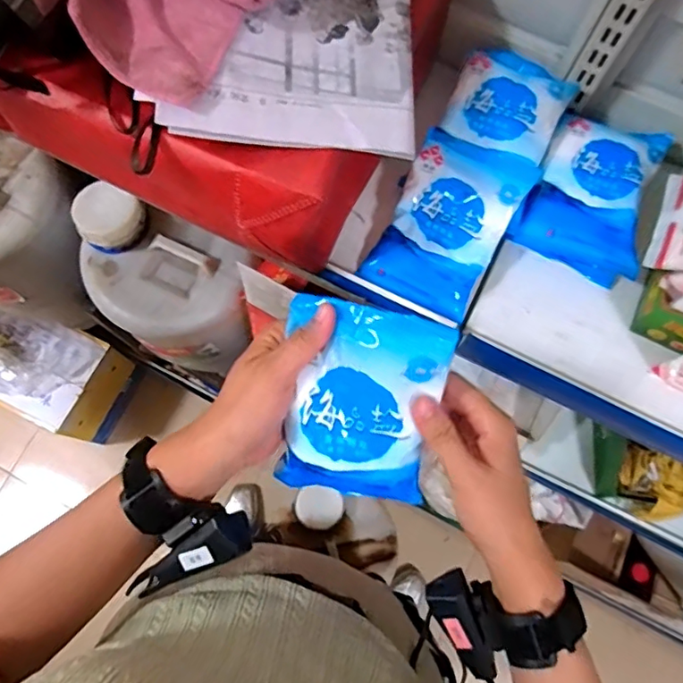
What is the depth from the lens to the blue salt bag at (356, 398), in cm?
37.2
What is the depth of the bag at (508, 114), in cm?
54.5
